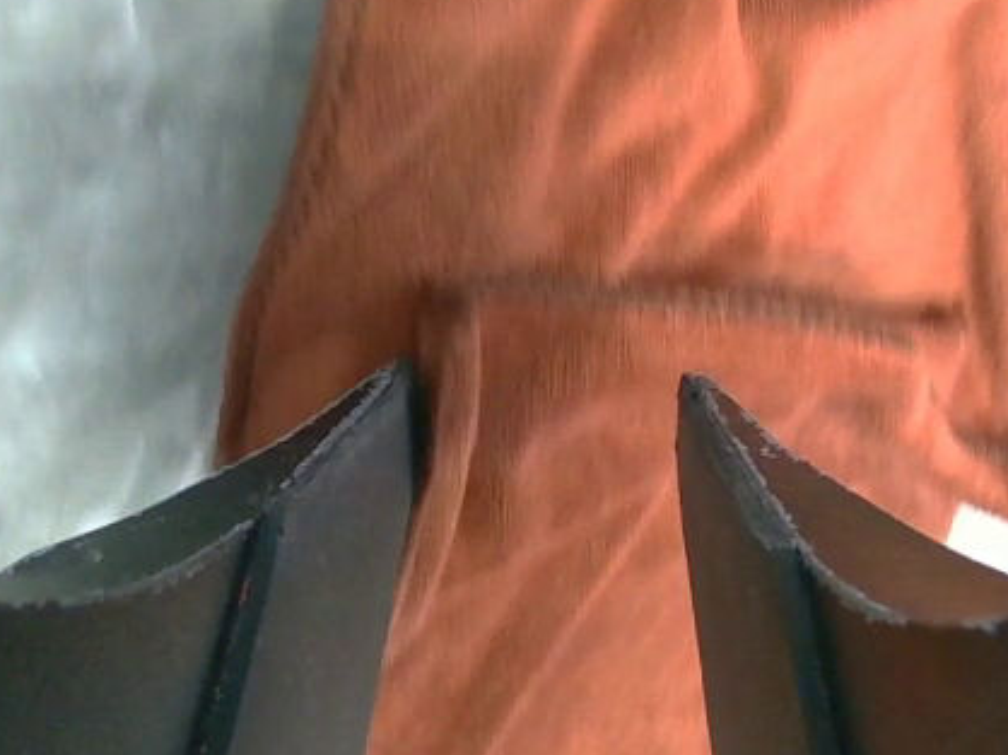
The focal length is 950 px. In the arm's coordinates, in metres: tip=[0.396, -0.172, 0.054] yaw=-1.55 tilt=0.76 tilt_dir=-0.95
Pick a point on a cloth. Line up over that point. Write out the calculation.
Cloth: pixel (770, 30)
Spot straight below the gripper: (420, 294)
Offset right in the picture ≈ 0.080 m
Offset up in the picture ≈ 0.040 m
Picture right, in the arm's axes = (cos(yaw), sin(yaw)) = (cos(-1.55), sin(-1.55)) = (0.021, -1.000)
Picture up, in the arm's axes = (-sin(yaw), cos(yaw)) = (1.000, 0.021)
Move = offset right × picture right + offset up × picture up = 0.080 × (0.021, -1.000) + 0.040 × (1.000, 0.021) = (0.042, -0.079) m
New position = tip + move = (0.396, -0.172) + (0.042, -0.079) = (0.438, -0.251) m
Distance to move = √(0.042² + (-0.079)²) = 0.089 m
Lined up already (within 0.02 m)? 0.089 ≥ 0.02, so no
